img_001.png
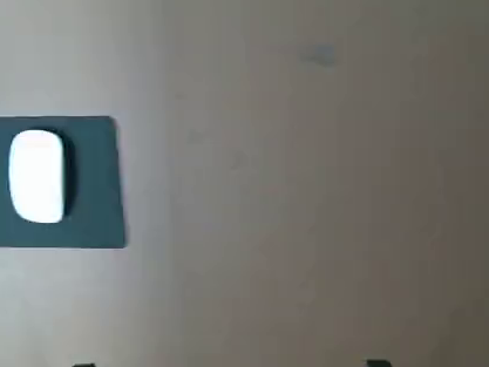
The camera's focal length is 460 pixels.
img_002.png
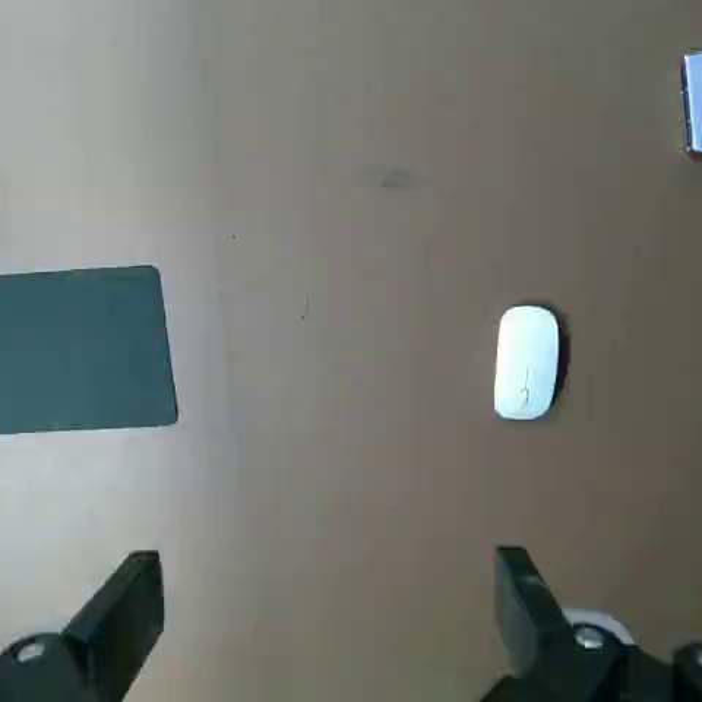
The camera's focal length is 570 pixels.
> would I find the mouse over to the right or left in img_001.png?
Left.
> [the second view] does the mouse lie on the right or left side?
Right.
